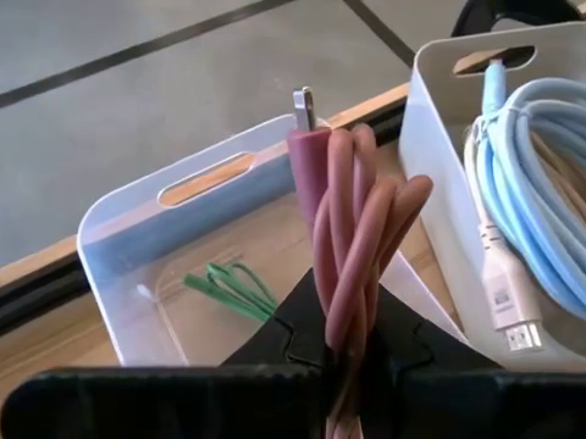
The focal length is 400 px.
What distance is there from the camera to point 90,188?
1.281 metres

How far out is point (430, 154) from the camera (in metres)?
0.231

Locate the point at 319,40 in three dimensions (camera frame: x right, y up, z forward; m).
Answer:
(0.107, 0.723, 1.599)

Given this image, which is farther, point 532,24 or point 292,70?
point 292,70

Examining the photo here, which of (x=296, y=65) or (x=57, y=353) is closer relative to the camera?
(x=57, y=353)

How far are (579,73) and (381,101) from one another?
0.132 m

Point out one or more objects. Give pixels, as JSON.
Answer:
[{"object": "bundled pink USB cable", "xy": [348, 232]}, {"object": "small green cable", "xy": [226, 288]}]

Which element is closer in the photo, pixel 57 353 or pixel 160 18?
pixel 57 353

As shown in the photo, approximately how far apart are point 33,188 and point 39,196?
1.71 inches

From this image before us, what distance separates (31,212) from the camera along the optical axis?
1.243m

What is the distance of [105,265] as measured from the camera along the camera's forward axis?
0.205 meters

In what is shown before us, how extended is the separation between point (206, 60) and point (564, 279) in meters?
1.598

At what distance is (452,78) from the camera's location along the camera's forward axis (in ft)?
0.864

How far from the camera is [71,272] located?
242 millimetres

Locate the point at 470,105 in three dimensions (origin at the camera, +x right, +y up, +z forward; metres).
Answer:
(0.128, 0.082, 0.284)

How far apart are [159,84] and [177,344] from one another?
4.741ft

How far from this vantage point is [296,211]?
27.1cm

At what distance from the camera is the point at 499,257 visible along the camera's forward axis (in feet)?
0.538
